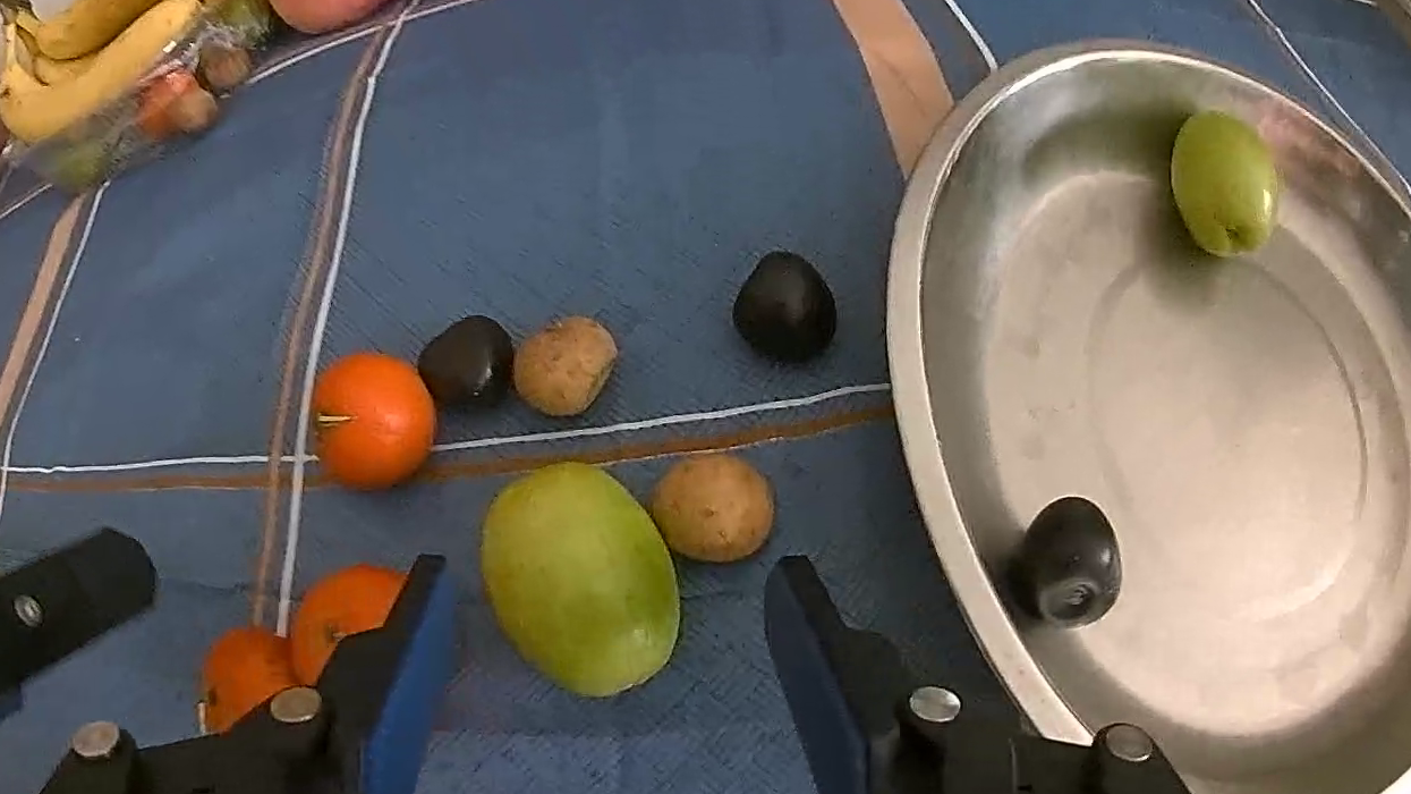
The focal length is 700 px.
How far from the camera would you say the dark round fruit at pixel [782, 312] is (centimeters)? about 16.5 cm
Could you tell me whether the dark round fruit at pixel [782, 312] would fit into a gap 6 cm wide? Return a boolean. true
